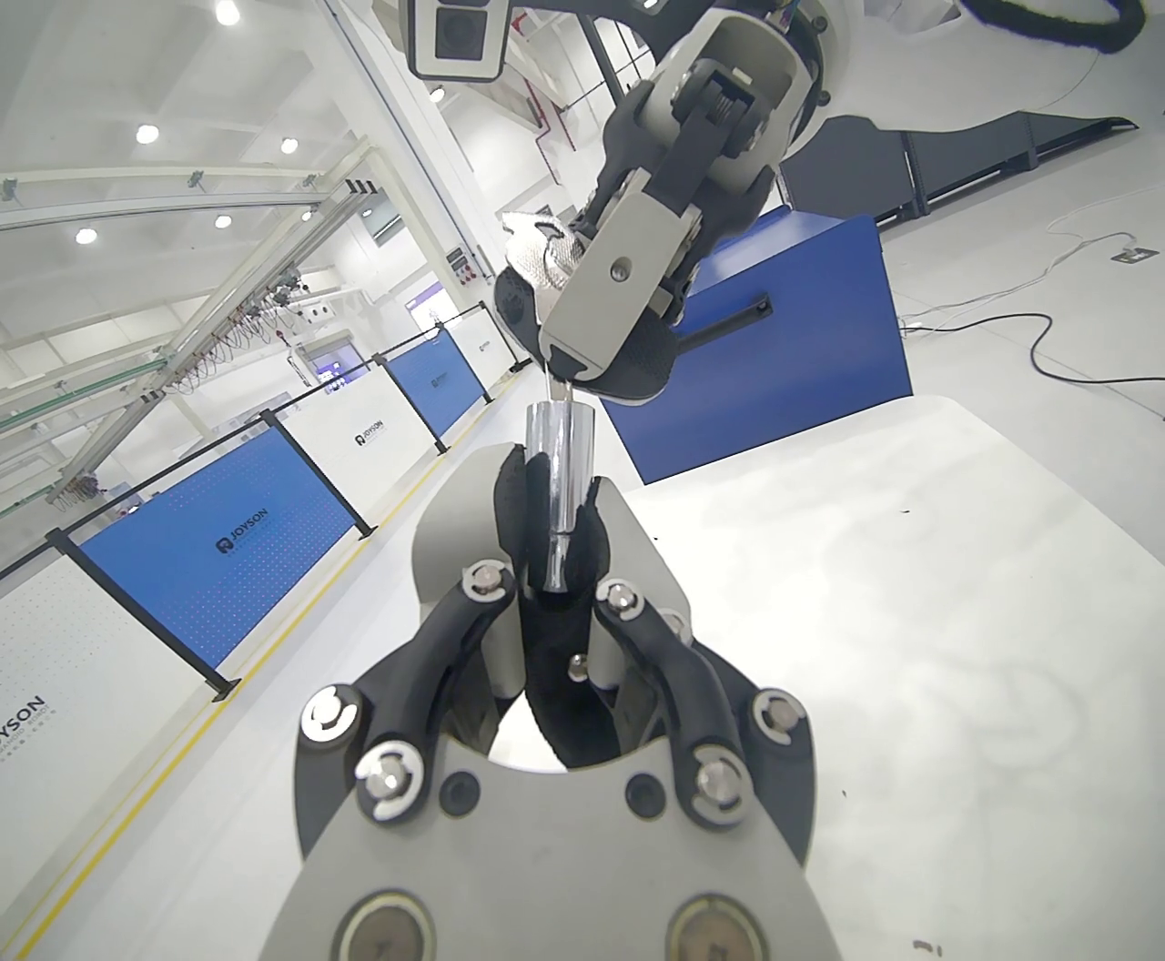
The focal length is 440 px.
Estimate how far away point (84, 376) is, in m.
3.995
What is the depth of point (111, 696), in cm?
208.6
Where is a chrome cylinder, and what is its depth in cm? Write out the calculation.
Location: (560, 429)
Endpoints: (555, 591), (561, 400)
Size in pixels = sqrt((561 - 555)^2 + (591 - 400)^2) = 191 px
Physical size: about 5.0 cm
Distance from the camera = focal length * physical size / size in pixels = 440 * 5.0 / 191 = 11.5 cm
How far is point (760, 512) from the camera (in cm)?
48.6
